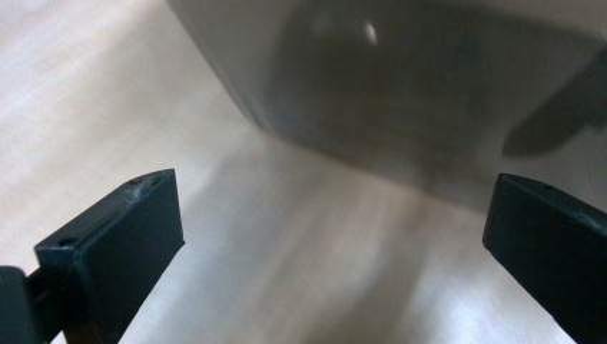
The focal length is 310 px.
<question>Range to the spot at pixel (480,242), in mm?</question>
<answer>135 mm</answer>
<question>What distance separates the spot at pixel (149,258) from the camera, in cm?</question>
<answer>7.2 cm</answer>
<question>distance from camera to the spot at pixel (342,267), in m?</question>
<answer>0.135 m</answer>
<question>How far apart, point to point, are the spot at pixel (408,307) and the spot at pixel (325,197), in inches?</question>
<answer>2.3 in</answer>
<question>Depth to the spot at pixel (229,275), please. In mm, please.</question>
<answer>138 mm</answer>
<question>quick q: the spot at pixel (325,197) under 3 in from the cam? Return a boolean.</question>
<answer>false</answer>
